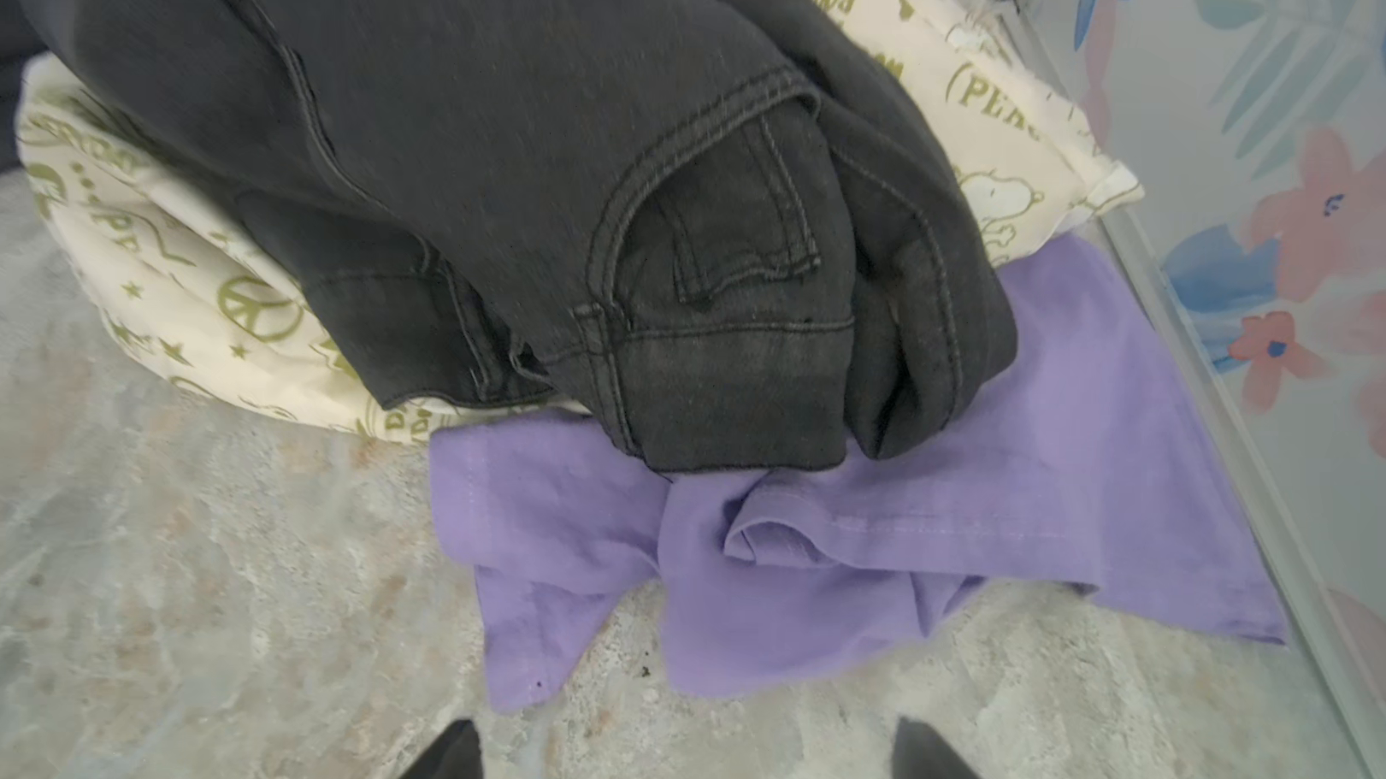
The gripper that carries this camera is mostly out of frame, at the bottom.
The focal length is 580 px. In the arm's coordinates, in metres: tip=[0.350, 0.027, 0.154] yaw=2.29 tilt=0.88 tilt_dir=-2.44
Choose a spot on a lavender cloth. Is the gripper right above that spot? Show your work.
Lavender cloth: pixel (1070, 482)
Going straight down, the gripper lands at: (678, 719)
Offset right in the image ≈ 0.147 m
Offset up in the image ≈ 0.074 m
Image right, in the arm's axes = (cos(yaw), sin(yaw)) = (cos(2.29), sin(2.29)) = (-0.659, 0.752)
Image up, in the arm's axes = (-sin(yaw), cos(yaw)) = (-0.752, -0.659)
Move = offset right · image right + offset up · image up = 0.147 · (-0.659, 0.752) + 0.074 · (-0.752, -0.659) = (-0.153, 0.062) m
Goal = tip + move = (0.350, 0.027) + (-0.153, 0.062) = (0.197, 0.089) m
Length of the move = √((-0.153)² + 0.062²) = 0.165 m
Lined up (within 0.02 m)? 0.165 ≥ 0.02, so no
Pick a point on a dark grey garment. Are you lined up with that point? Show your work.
Dark grey garment: pixel (580, 173)
Going straight down, the gripper lands at: (678, 719)
Offset right in the image ≈ -0.032 m
Offset up in the image ≈ 0.149 m
Image right, in the arm's axes = (cos(yaw), sin(yaw)) = (cos(2.29), sin(2.29)) = (-0.659, 0.752)
Image up, in the arm's axes = (-sin(yaw), cos(yaw)) = (-0.752, -0.659)
Move = offset right · image right + offset up · image up = -0.032 · (-0.659, 0.752) + 0.149 · (-0.752, -0.659) = (-0.091, -0.122) m
Goal = tip + move = (0.350, 0.027) + (-0.091, -0.122) = (0.259, -0.095) m
Length of the move = √((-0.091)² + (-0.122)²) = 0.152 m
Lined up (within 0.02 m)? 0.152 ≥ 0.02, so no
